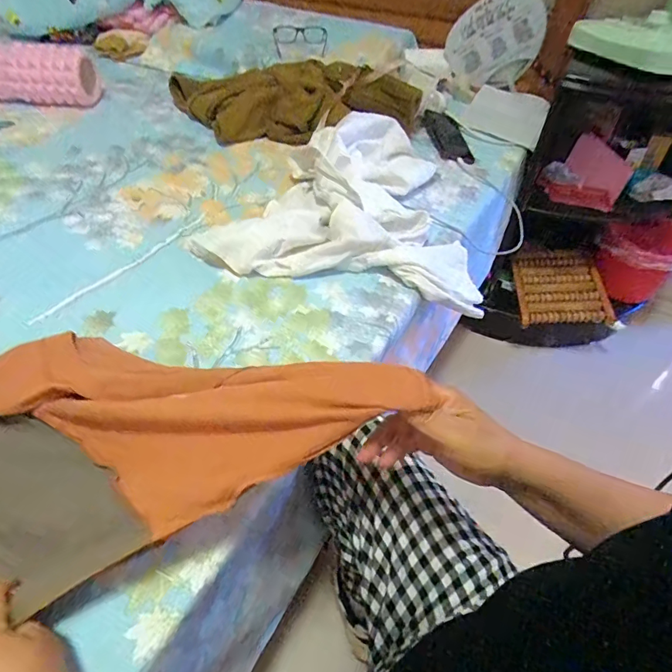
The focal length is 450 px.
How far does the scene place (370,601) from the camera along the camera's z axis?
0.477 meters

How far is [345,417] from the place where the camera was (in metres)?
0.334

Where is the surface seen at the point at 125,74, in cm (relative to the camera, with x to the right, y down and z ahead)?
(-54.1, -67.4, 116.9)

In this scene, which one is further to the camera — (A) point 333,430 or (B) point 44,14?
(B) point 44,14

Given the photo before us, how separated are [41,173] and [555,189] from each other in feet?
3.567

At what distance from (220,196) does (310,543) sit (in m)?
0.568

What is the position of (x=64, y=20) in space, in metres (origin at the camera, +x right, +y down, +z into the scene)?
(-0.707, -0.823, 1.184)

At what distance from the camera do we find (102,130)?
93.6 centimetres

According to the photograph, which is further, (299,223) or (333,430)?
(299,223)

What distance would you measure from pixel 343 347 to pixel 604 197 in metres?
0.886

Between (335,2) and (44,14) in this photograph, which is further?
(335,2)

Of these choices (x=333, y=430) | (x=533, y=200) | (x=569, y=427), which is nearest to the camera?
(x=333, y=430)

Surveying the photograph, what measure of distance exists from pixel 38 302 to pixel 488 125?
1.039m

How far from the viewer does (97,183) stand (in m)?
0.785

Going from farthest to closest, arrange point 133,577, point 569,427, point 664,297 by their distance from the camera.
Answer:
point 569,427 → point 664,297 → point 133,577

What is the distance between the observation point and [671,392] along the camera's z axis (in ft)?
4.534

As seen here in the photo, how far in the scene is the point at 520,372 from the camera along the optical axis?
4.530 ft

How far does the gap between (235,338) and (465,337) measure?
2.896 feet

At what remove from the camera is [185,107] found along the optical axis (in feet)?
3.209

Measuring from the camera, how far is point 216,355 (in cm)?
54.4

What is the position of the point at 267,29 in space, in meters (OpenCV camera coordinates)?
(-0.181, -0.806, 1.195)

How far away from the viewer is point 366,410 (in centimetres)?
33.1

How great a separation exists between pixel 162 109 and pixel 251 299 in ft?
2.101
